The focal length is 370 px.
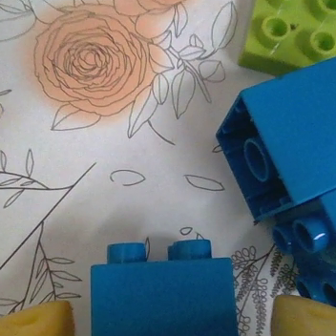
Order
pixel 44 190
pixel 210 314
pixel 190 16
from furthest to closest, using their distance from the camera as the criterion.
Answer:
1. pixel 190 16
2. pixel 44 190
3. pixel 210 314

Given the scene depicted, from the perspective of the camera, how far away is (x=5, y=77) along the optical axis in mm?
124

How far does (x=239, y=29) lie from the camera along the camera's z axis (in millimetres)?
136

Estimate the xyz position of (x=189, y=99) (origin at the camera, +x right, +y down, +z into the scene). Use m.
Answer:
(0.007, -0.023, 0.127)

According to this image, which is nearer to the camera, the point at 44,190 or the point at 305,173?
the point at 305,173

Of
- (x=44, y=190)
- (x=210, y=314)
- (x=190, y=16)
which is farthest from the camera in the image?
(x=190, y=16)

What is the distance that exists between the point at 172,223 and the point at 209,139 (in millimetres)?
31

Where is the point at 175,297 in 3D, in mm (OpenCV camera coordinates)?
(2, 28, 80)

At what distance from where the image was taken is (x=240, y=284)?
0.368ft

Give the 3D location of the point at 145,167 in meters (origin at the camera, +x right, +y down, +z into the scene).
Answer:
(-0.007, 0.000, 0.120)

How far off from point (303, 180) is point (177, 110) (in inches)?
2.04

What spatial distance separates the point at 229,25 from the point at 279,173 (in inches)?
2.77

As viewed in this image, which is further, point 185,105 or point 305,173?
point 185,105

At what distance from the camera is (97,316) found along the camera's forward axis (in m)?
0.08

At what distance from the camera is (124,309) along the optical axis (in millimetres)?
78

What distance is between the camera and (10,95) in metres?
0.12

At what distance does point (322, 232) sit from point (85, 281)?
0.07 meters

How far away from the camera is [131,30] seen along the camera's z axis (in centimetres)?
13.2

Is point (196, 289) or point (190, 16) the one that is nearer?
point (196, 289)

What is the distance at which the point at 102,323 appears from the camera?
7.7 centimetres

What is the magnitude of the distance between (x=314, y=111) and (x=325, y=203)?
2.3cm

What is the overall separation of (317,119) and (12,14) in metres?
0.11

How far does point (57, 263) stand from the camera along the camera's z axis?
0.360 ft
